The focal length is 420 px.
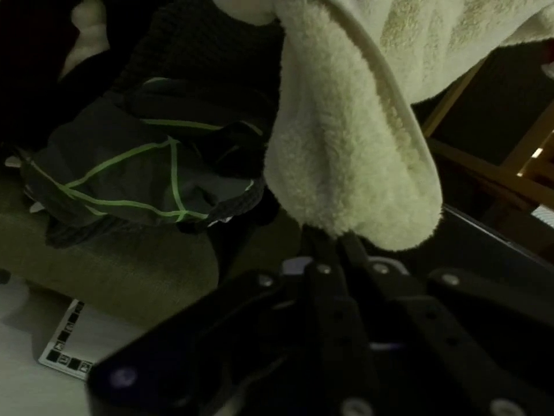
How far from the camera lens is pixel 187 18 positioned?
57.3 centimetres

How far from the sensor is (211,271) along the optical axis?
866 mm

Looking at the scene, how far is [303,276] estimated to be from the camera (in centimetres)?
12.7

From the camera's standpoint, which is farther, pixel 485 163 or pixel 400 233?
pixel 485 163

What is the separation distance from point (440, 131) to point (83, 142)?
1.322 meters

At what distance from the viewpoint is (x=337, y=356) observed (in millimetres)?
84

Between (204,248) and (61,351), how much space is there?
0.327 meters

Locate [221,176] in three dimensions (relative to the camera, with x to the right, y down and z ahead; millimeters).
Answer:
(-72, -41, 550)

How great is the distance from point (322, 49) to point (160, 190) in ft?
1.350

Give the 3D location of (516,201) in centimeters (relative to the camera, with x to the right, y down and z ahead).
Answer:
(55.5, -1.5, 102.3)

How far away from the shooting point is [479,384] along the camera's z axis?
0.076 meters

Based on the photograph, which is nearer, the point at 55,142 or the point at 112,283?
the point at 55,142

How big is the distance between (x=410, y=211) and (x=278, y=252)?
741 millimetres

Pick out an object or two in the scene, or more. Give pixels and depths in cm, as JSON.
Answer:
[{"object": "couch", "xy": [123, 266], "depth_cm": 77.0}, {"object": "towel", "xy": [348, 127], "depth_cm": 15.4}]

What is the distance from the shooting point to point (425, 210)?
0.562 ft

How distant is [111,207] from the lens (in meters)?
0.532

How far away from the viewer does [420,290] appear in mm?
122
